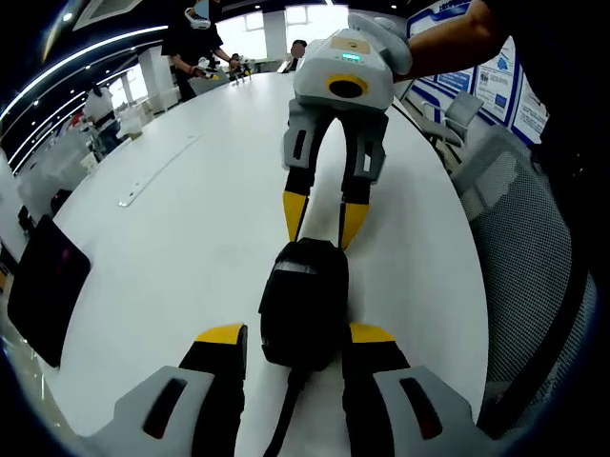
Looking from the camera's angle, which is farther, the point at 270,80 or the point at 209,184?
the point at 270,80

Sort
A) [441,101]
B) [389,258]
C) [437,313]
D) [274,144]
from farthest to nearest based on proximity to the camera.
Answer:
[441,101]
[274,144]
[389,258]
[437,313]

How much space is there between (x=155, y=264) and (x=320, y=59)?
0.882 feet

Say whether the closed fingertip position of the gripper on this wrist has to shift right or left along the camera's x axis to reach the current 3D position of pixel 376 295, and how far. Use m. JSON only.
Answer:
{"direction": "right", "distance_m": 0.070}

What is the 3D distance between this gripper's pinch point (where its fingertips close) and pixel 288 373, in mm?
62

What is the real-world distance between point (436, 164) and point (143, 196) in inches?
22.97

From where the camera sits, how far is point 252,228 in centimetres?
23.7

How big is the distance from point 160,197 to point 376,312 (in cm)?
36.5

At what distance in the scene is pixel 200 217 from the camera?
0.252 m

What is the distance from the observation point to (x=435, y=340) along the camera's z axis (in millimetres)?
142

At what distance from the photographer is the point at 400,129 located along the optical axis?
0.432 metres

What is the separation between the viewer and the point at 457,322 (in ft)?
0.485

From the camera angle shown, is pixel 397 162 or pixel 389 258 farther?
pixel 397 162

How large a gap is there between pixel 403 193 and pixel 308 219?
0.498 feet

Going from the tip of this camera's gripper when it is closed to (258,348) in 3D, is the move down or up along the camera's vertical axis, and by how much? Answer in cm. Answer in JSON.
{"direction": "down", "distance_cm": 4.2}

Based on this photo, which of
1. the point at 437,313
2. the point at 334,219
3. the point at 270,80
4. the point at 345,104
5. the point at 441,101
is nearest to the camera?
the point at 345,104

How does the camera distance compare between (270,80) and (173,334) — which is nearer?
(173,334)

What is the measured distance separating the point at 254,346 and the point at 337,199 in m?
0.201

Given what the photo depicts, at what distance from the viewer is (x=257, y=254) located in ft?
0.698

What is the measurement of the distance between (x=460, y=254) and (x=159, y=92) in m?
6.342

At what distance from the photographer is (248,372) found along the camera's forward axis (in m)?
0.137

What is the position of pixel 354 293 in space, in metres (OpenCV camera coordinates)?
(0.051, 0.058, 0.181)

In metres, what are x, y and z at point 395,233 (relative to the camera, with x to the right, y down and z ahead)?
(0.113, 0.002, 0.223)

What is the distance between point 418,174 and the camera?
0.988 feet

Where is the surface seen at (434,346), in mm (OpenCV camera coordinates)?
(128, 109, 139)

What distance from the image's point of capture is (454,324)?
0.148 meters

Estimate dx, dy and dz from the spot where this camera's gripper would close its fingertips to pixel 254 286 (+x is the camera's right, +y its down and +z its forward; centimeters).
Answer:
(-4.9, -0.6, 7.4)
